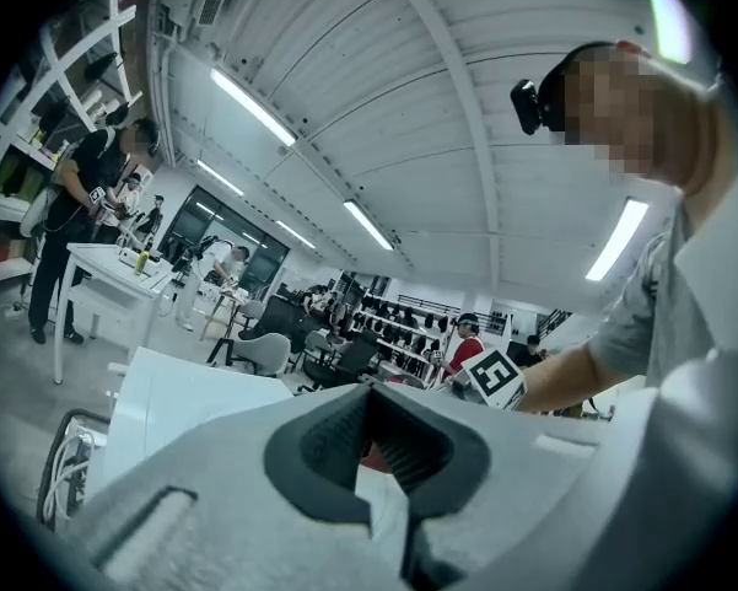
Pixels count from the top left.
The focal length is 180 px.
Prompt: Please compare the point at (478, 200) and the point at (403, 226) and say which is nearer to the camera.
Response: point at (478, 200)

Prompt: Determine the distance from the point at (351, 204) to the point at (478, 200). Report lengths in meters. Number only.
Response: 1.65

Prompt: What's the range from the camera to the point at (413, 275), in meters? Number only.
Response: 4.21

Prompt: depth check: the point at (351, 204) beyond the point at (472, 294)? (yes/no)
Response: no

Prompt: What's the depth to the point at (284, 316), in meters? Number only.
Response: 2.54

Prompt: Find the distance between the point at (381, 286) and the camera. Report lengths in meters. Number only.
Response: 4.29

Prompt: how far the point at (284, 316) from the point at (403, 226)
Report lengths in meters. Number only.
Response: 2.42

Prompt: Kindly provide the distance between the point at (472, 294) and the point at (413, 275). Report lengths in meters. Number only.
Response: 1.37

